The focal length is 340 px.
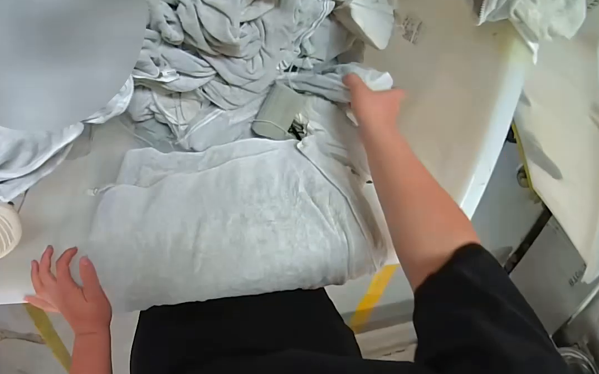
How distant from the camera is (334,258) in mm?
491

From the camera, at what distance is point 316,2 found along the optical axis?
512 millimetres

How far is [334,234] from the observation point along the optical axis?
1.671 feet

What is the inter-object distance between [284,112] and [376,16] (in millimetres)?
267

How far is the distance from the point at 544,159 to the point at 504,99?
98.3cm

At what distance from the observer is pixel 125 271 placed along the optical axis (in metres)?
0.42

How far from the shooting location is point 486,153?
18.57 inches

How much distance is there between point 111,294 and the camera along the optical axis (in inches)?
16.32

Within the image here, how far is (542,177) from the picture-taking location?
1248mm

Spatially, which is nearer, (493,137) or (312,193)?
(493,137)

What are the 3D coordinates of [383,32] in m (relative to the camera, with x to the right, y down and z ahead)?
(0.161, -0.290, 0.581)

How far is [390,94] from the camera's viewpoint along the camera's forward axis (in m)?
0.57

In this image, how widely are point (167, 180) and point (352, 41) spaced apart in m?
0.47

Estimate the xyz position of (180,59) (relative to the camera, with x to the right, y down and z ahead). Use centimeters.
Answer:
(-17.6, -20.4, 48.8)

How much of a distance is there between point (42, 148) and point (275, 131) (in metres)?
0.45

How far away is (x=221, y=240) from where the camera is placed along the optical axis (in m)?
0.47

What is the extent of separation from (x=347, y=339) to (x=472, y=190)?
12.49 inches

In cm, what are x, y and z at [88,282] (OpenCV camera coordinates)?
(-29.3, 12.6, 39.9)

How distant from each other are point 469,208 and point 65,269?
0.64 meters
